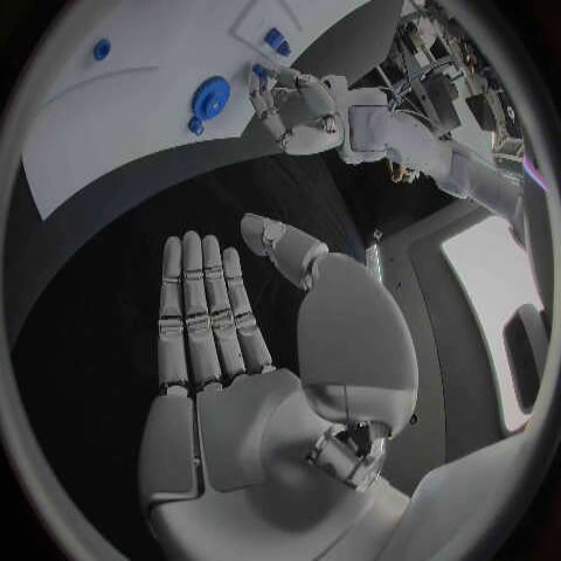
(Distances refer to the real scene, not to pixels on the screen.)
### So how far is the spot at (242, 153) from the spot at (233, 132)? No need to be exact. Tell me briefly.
Around 148 mm, point to point.

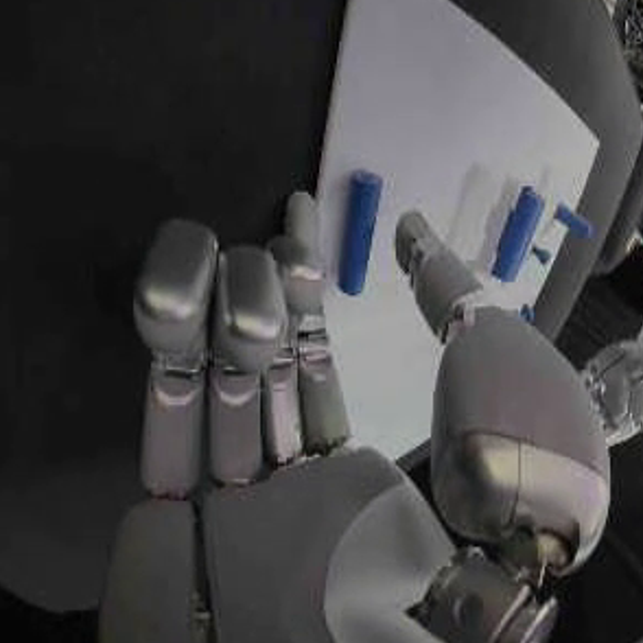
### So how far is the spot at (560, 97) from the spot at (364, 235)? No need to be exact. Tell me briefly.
Around 232 mm, point to point.

